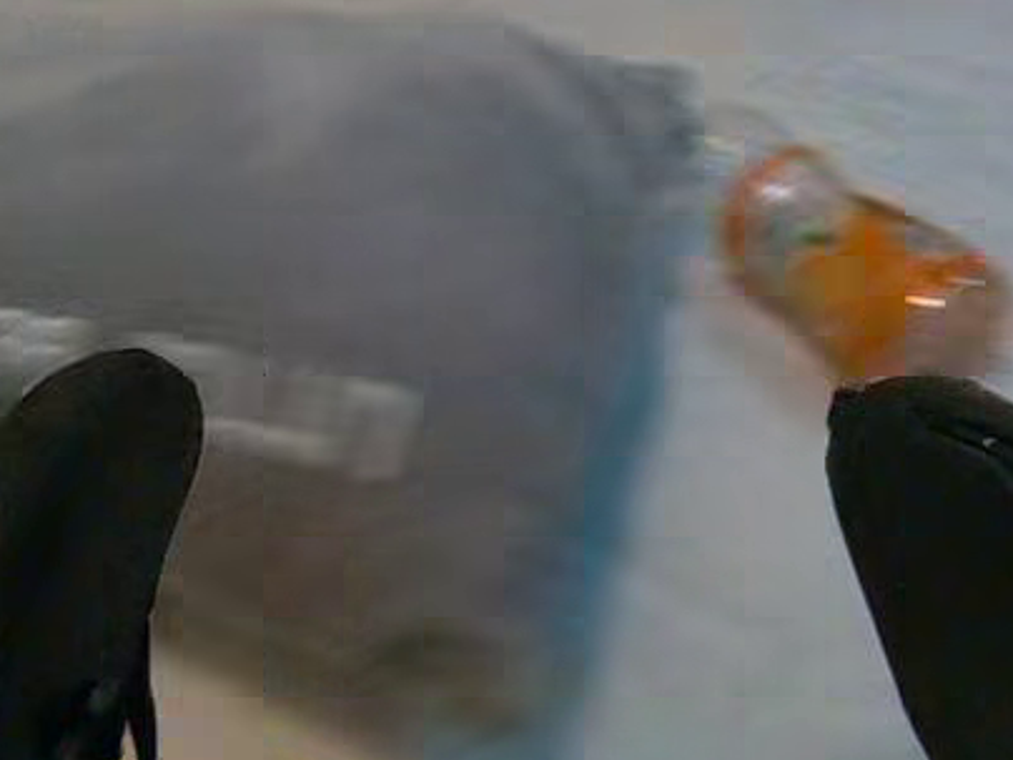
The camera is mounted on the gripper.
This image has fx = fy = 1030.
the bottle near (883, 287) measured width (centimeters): 5.2
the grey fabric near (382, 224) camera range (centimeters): 27.3
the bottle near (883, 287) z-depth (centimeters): 33.3
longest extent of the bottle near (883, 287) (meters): 0.119
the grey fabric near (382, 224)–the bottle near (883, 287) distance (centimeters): 17.1
